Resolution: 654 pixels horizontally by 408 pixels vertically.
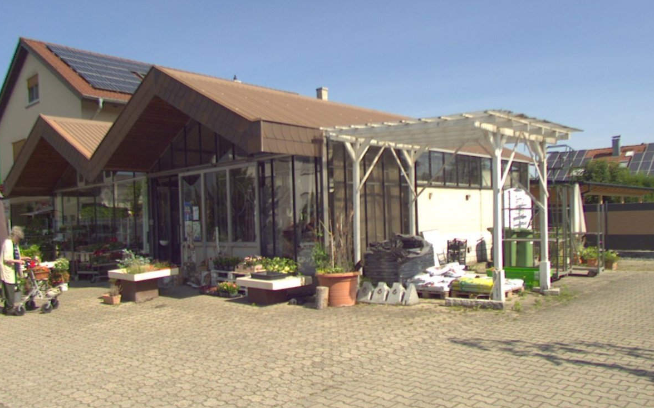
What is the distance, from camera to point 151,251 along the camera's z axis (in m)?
14.3

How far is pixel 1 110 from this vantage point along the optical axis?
2659cm

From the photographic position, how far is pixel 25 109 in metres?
24.9

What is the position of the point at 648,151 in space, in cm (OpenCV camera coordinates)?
(2913, -461, 5237)

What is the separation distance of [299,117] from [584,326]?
6594 mm

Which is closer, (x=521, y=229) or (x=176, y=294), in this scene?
(x=176, y=294)

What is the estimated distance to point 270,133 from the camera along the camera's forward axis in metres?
9.18

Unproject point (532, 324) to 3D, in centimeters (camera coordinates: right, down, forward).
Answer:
(268, 155, 735)

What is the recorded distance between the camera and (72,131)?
1550 cm

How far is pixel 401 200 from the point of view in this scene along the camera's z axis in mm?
12243

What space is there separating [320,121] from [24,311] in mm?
6773

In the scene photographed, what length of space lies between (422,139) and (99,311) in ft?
21.9

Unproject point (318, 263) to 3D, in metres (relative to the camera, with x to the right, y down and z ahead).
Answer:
(-0.16, 1.10, 10.44)

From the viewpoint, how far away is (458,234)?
1382 cm

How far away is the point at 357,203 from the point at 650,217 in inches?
622

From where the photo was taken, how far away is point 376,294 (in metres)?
9.43

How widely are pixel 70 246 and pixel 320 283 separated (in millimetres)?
9847

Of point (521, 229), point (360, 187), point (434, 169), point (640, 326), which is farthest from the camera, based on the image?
point (521, 229)

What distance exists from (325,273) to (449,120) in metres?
3.13

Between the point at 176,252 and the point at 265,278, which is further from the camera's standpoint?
the point at 176,252

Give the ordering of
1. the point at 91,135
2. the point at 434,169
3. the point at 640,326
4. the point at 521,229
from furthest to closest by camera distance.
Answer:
1. the point at 91,135
2. the point at 521,229
3. the point at 434,169
4. the point at 640,326

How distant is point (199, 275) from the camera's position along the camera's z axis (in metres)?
11.6

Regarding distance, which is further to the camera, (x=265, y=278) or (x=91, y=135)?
(x=91, y=135)
